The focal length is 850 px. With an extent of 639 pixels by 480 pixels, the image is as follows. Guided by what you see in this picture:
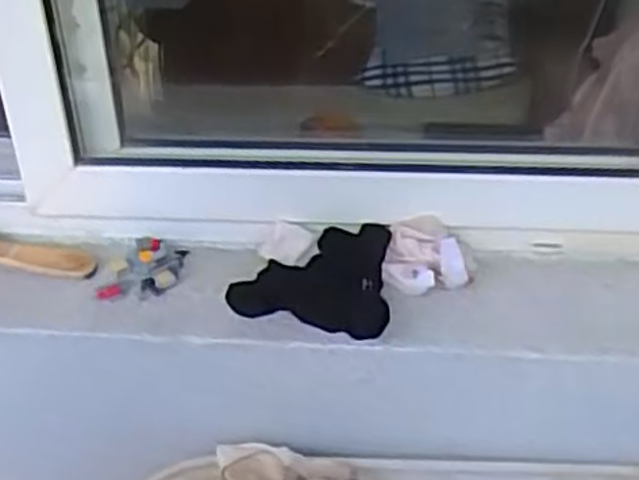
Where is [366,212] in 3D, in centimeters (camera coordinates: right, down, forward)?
(4.7, -2.7, 85.5)

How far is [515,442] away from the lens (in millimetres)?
833

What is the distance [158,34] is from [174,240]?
2014 mm

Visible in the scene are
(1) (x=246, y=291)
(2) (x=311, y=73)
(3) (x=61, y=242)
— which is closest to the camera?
(1) (x=246, y=291)

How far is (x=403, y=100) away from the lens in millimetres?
2056

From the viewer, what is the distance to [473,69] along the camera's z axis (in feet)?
6.614

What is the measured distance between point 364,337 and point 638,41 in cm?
61.1

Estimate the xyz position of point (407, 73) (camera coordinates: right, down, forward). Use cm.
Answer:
(20.8, -39.3, 202.8)

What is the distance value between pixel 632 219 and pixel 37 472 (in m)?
0.691

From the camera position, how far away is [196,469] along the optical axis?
32.75 inches

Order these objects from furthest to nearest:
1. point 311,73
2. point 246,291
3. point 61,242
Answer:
point 311,73, point 61,242, point 246,291

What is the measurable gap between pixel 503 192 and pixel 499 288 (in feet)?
0.319

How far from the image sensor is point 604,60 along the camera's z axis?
48.83 inches

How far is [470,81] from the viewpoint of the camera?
2031mm

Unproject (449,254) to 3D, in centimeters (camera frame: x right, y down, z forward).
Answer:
(12.8, 1.5, 84.7)

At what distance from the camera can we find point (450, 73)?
6.638ft

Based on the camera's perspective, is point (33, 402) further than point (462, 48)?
No

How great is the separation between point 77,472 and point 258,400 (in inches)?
10.12

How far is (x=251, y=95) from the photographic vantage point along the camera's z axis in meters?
2.163

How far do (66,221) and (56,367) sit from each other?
0.155 metres

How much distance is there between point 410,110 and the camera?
2063mm

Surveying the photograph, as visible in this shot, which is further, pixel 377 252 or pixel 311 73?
pixel 311 73
